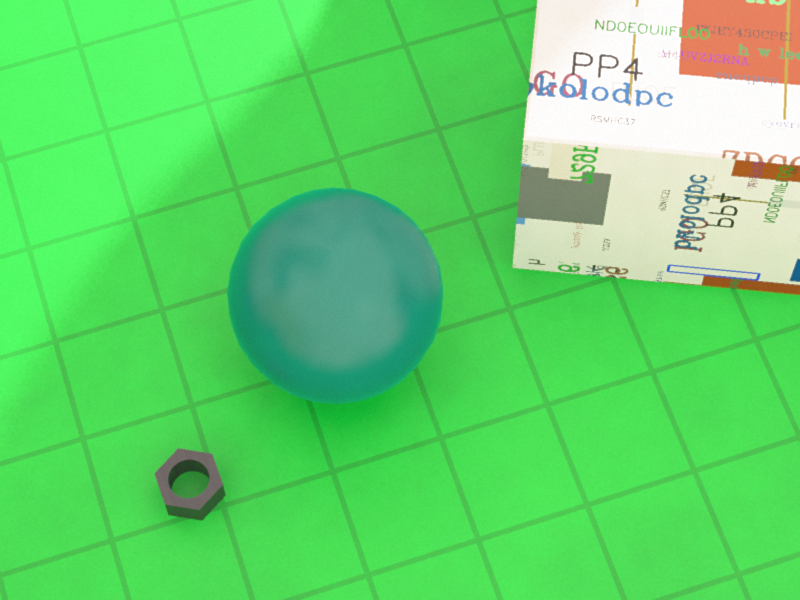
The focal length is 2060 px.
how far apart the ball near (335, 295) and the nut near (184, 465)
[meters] around 0.069 m
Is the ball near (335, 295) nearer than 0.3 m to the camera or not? nope
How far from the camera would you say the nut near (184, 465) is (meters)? around 0.546 m
